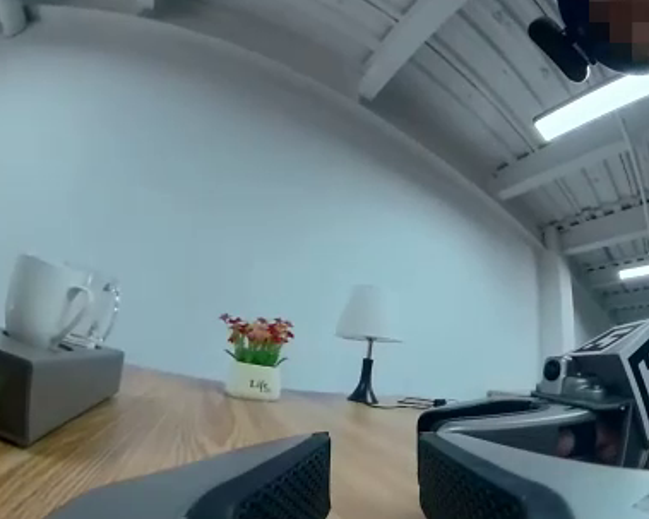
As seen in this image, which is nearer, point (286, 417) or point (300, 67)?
point (286, 417)

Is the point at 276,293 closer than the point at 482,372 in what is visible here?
Yes

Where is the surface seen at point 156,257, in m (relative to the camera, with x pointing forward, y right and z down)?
(1.161, -0.798, -0.025)

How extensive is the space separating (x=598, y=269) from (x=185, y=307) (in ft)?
18.889

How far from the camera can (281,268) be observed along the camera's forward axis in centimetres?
139.2

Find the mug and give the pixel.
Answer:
(40, 302)

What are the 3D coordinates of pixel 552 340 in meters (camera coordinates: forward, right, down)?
(2.334, 2.780, 0.924)

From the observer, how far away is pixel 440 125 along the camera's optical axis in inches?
87.74

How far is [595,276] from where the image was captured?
309.1cm

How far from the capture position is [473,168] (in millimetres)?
2336

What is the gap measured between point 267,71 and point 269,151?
718 millimetres

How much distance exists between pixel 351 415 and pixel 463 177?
2.405 metres

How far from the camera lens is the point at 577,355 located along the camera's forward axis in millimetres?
138

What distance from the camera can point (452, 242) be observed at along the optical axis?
200.5 centimetres

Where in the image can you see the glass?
(101,310)

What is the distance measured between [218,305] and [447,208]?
1.920 metres

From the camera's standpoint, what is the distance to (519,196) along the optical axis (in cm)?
270.4

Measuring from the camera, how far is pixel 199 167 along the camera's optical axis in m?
1.348

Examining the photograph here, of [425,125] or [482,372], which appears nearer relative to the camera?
[482,372]
